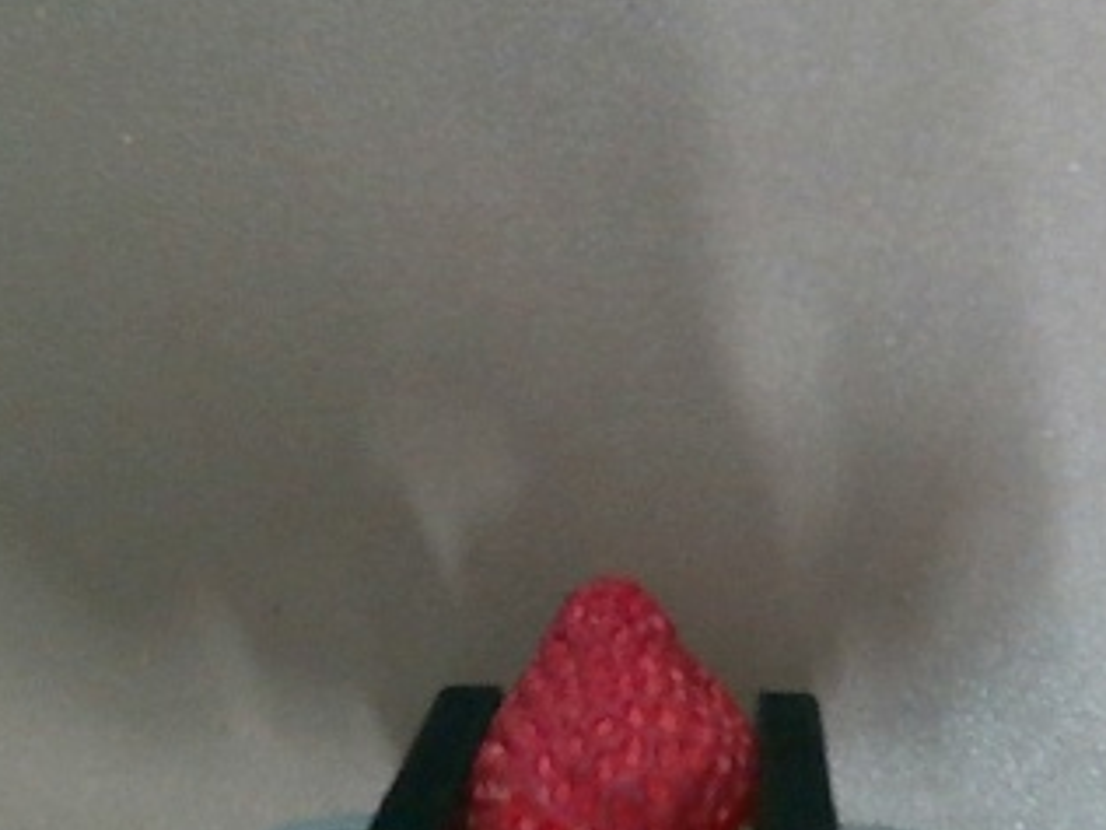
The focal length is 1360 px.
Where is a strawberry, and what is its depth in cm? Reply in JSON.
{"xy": [614, 779], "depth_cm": 12.5}
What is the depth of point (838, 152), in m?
0.147
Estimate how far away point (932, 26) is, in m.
0.145
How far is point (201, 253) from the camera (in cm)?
14.8
